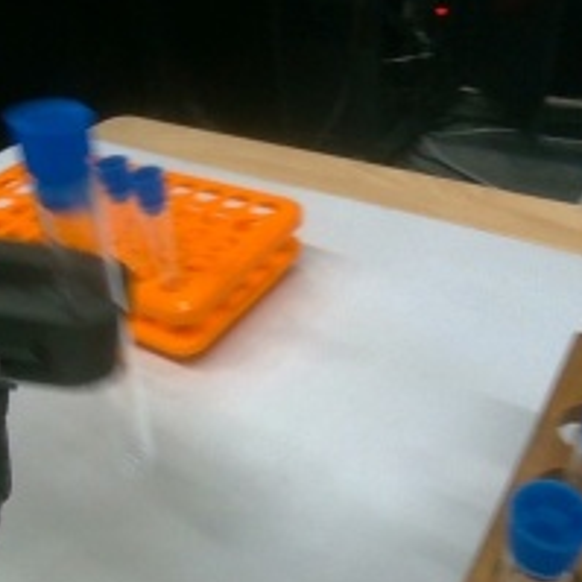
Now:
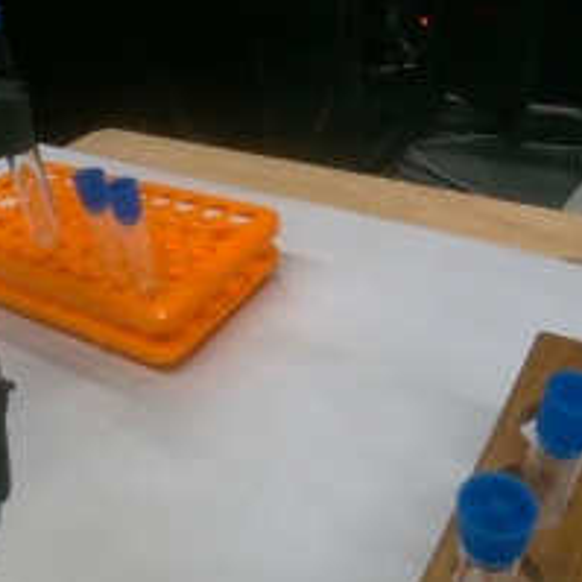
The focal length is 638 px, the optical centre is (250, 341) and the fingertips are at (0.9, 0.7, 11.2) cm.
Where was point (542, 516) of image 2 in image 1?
out of view
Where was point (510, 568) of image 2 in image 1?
[560, 579]
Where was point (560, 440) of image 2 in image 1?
out of view
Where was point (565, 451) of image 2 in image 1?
out of view
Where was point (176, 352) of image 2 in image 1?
[197, 344]
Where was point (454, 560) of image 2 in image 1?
[496, 567]
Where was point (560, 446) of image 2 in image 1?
out of view
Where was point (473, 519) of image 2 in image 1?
[526, 529]
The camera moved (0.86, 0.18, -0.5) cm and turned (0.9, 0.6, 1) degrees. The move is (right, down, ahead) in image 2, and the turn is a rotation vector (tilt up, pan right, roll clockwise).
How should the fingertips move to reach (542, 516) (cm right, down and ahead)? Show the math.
In image 1: out of view, so can't triangulate
Depth ~ 17.6 cm
Right of the camera = (x - centre x) * depth / focal length = (542 - 250) * 17.6 / 638 = 8.1 cm
Down from the camera = (y - centre y) * depth / focal length = (516 - 341) * 17.6 / 638 = 4.8 cm
From the fingertips = (right, down, depth) - fingertips = (8.1, 4.8, 17.6) - (0.9, 0.7, 11.2) = (7.2, 4.1, 6.4) cm
If I closed now, would that point be between the fingertips? no
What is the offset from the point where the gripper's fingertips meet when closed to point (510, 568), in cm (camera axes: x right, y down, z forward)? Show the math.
In image 1: (560, 579)
Lens distortion: small
Corrected for the turn = (560, 579) rotated by (-0.9, -0.6, -1) degrees = (558, 584)
Parallax in x = 558 - 510 = 48 px
Pixels from centre = 558 - 250 = 308 px
Depth = (focal length * move right - pixels from centre * move ahead) / parallax = (638 * 0.86 - 308 * (-0.5)) / 48 = (548.68 - (-154)) / 48 = 702.68 / 48 = 14.6 cm
Right of the camera = (x - centre x) * depth / focal length = (510 - 250) * 14.6 / 638 = 5.9 cm
Down from the camera = (y - centre y) * depth / focal length = (568 - 341) * 14.6 / 638 = 5.2 cm
From the fingertips = (right, down, depth) - fingertips = (5.9, 5.2, 14.6) - (0.9, 0.7, 11.2) = (5.0, 4.5, 3.4) cm
If I closed now, would that point be between the fingertips? no
